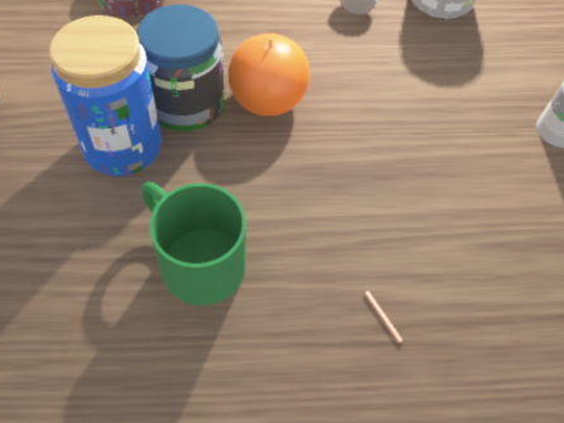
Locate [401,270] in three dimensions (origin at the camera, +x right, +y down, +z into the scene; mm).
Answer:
(106, 52, 524)

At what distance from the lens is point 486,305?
0.51m

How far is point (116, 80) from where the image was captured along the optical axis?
1.482 feet

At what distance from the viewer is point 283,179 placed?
56.7 centimetres

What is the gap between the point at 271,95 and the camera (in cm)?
55.4

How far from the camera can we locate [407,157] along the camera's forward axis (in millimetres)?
589

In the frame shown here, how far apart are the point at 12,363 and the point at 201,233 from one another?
188 mm

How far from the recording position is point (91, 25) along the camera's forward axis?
46.8 cm

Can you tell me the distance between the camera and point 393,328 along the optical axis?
0.49 metres

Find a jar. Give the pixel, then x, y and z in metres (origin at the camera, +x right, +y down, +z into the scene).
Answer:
[107, 93], at (-0.141, -0.095, 0.455)

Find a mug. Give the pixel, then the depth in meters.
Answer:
(198,238), 0.524 meters

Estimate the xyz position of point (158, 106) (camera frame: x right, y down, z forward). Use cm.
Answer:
(-12.1, -10.4, 55.9)

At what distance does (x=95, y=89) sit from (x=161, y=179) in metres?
0.13

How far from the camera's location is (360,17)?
693 millimetres
